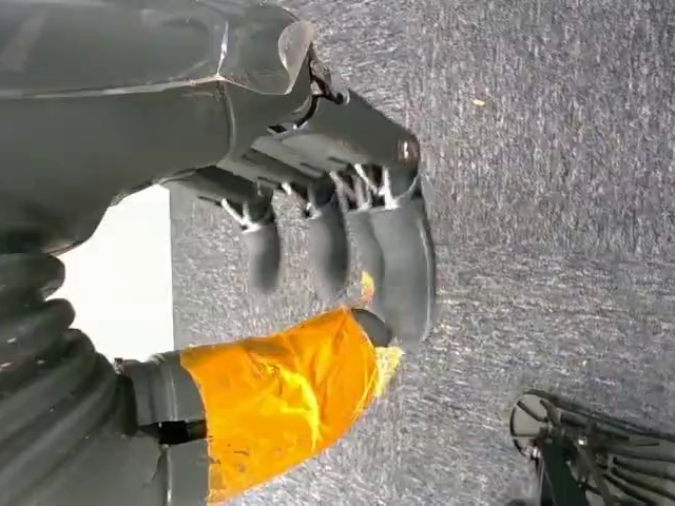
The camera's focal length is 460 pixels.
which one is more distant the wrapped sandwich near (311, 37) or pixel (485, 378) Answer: This photo doesn't show any wrapped sandwich.
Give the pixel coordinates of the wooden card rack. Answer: I can't see the wooden card rack here.
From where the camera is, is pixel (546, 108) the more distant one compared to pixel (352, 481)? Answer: no
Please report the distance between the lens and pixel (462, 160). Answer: about 0.653 metres
